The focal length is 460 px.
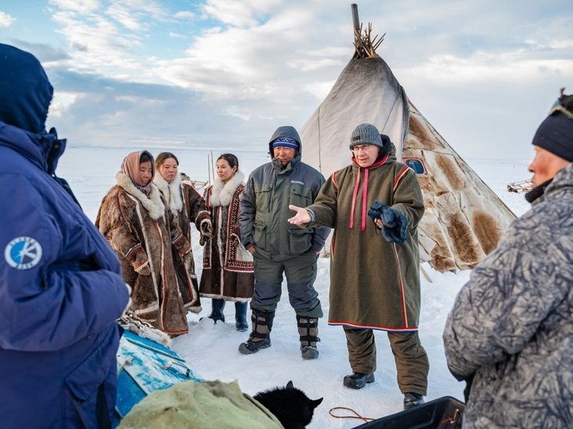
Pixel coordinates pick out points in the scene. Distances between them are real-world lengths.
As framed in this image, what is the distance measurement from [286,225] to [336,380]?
1.19 m

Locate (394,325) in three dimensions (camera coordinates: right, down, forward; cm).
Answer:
(66, 69, 285)

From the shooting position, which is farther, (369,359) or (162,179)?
(162,179)

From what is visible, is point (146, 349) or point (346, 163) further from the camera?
point (346, 163)

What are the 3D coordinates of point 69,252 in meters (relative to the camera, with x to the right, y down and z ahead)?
(-0.59, 0.10, 1.25)

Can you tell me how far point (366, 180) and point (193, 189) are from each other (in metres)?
1.98

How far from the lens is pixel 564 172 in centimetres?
124

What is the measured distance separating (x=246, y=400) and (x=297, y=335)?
2.72 m

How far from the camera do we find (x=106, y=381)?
1.40 metres

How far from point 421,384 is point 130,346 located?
1.82 m

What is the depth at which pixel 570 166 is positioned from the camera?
1.24 metres

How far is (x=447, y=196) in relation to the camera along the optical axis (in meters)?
6.29

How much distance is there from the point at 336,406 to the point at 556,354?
1955 mm

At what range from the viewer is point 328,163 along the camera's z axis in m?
6.21

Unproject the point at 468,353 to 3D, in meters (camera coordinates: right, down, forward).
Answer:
(0.50, 0.39, 1.29)

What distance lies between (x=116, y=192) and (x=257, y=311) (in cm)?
146

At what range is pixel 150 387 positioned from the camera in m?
1.72

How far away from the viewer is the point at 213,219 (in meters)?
4.30

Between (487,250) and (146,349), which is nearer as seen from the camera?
(146,349)

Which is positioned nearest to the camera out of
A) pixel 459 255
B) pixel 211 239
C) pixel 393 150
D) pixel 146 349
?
pixel 146 349

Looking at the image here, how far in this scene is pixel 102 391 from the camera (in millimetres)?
1375

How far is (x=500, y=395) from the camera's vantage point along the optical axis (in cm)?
129

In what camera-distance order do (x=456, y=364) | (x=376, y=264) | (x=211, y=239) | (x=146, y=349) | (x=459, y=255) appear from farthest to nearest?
(x=459, y=255)
(x=211, y=239)
(x=376, y=264)
(x=146, y=349)
(x=456, y=364)
